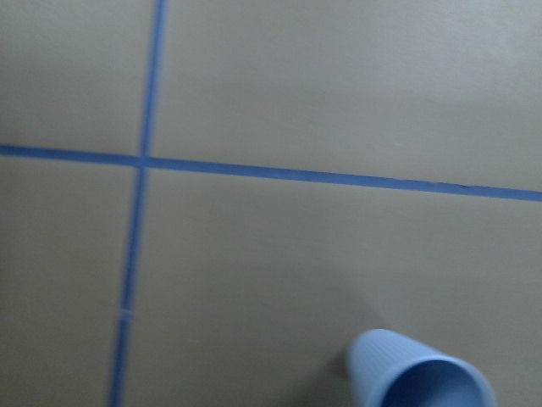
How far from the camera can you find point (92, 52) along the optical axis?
0.355m

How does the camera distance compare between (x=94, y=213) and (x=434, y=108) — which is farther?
(x=434, y=108)

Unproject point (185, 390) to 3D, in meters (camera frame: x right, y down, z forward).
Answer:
(-0.076, 0.162, 0.346)

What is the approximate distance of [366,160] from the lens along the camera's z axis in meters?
0.366

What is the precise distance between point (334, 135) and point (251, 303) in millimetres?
171

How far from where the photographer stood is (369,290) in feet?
1.184

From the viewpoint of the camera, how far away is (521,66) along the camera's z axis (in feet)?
1.244

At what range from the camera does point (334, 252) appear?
36.0cm

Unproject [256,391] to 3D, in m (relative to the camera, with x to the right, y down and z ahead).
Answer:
(-0.014, 0.165, 0.350)

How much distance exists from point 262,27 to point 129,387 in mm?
345

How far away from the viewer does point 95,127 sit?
1.153ft

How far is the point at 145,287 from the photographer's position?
0.348 m

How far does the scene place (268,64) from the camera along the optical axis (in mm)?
364

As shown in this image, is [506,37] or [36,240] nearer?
[36,240]

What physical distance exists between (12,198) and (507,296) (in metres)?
0.459

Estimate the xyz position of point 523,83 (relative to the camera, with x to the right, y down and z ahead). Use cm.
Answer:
(24.4, -11.8, 37.9)

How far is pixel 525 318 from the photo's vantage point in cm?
36.9

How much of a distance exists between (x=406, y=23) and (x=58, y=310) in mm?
412

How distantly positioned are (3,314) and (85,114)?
187 mm

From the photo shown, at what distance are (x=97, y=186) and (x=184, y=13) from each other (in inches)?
6.97

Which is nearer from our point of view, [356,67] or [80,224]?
[80,224]
